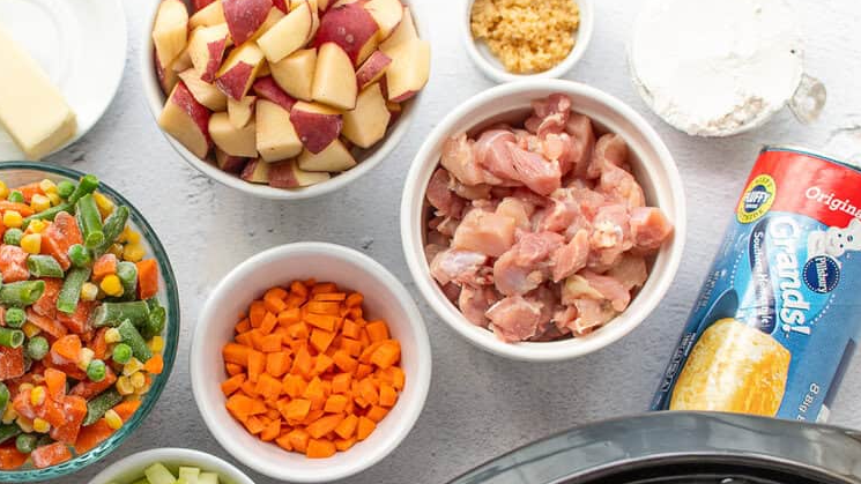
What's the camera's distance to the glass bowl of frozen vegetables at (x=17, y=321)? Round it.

30 inches

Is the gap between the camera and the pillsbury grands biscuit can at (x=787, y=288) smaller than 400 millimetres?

no

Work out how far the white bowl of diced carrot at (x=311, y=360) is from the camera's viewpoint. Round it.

32 inches

